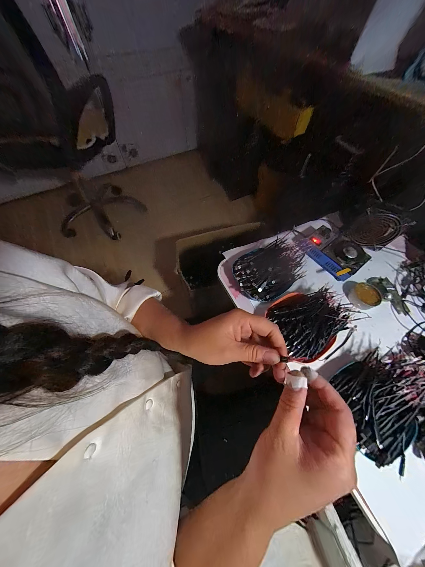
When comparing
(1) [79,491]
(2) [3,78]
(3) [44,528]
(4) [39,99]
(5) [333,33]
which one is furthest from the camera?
(4) [39,99]

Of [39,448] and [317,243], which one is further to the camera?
[317,243]

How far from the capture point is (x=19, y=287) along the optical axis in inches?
6.99

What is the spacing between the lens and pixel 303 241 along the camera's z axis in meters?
0.46

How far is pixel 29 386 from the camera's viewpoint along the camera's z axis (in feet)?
0.47

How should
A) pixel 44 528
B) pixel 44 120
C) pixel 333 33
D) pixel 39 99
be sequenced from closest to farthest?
1. pixel 44 528
2. pixel 333 33
3. pixel 39 99
4. pixel 44 120

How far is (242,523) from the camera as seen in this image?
15.6 centimetres

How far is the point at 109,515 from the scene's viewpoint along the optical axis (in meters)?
0.16

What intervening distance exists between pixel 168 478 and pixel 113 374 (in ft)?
0.44

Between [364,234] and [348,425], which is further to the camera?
[364,234]

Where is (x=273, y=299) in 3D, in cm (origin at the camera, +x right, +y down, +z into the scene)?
(13.9, 3.6, 41.9)

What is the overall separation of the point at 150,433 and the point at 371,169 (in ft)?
2.88

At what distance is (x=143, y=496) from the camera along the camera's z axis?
0.609ft

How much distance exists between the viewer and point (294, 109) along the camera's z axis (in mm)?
601

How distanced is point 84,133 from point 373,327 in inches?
43.15

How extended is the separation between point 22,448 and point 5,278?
143mm

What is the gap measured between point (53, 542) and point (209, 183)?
1222mm

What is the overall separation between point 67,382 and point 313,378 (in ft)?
0.77

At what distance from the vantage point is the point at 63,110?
1.800ft

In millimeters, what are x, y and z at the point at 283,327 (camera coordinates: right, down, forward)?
(141, 87, 361)

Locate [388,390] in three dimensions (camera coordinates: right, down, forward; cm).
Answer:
(31.1, 18.9, 32.1)

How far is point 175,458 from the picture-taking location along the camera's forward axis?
229mm
